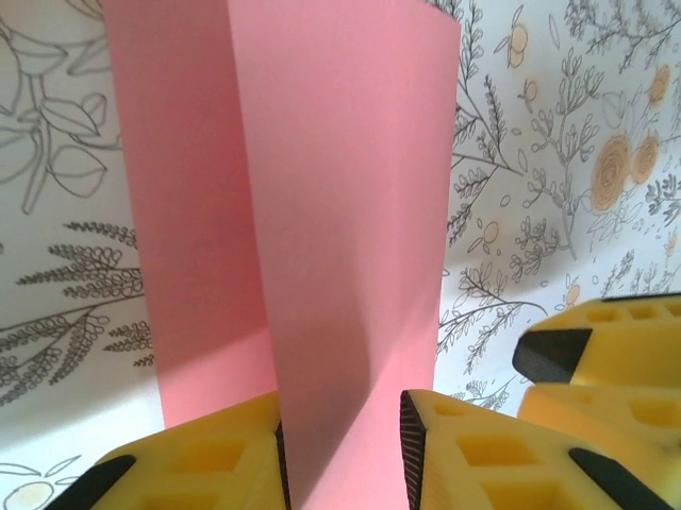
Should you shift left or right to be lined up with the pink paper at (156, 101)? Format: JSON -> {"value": "left"}
